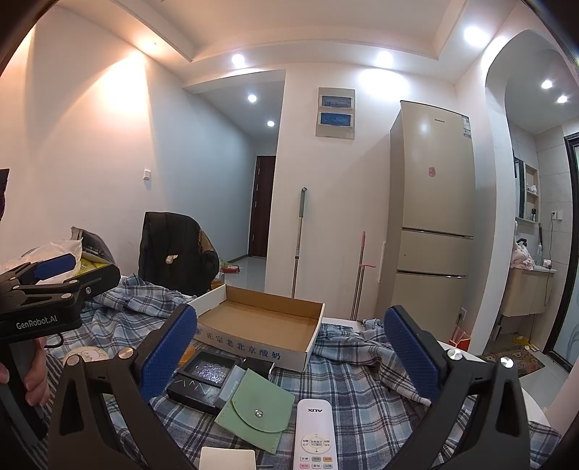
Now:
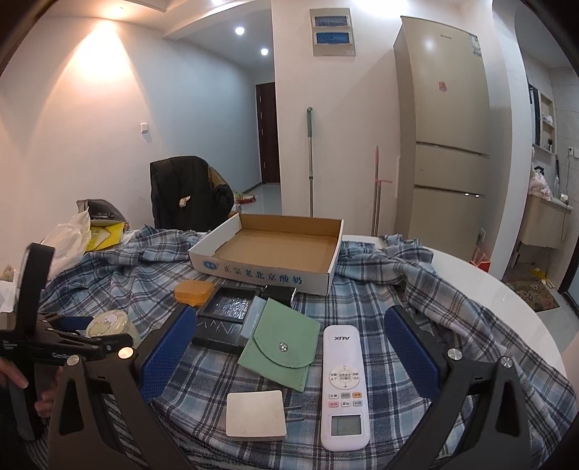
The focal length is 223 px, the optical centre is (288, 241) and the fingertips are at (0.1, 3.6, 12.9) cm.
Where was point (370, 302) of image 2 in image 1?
[344, 381]
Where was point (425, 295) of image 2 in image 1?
[398, 374]
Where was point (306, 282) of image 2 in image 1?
[284, 358]
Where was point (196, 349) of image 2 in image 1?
[173, 402]
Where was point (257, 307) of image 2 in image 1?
[236, 375]
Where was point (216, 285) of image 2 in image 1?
[197, 348]
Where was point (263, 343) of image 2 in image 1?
[240, 407]
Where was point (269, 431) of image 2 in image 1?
out of view
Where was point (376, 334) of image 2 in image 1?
[348, 409]
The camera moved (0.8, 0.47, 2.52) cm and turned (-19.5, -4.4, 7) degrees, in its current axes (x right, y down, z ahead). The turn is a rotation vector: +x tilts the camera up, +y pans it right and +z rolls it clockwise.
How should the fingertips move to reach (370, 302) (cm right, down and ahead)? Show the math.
Same point in image 1: (344, 381)
Lens distortion: too large to triangulate
Estimated depth: about 28.8 cm
Right of the camera: about 11.4 cm
Down from the camera: about 8.6 cm
Offset = (right, down, depth) - fingertips = (11.4, 8.6, 28.8) - (0.1, 3.6, 12.9) = (11.3, 5.0, 15.9) cm
Would closing now pinch that exact spot? no
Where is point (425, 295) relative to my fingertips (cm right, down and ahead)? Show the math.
Same point in image 1: (398, 374)
Lens distortion: too large to triangulate
Estimated depth: about 24.7 cm
Right of the camera: about 18.0 cm
Down from the camera: about 7.1 cm
Offset = (right, down, depth) - fingertips = (18.0, 7.1, 24.7) - (0.1, 3.6, 12.9) = (17.9, 3.5, 11.8) cm
Would closing now pinch that exact spot? no
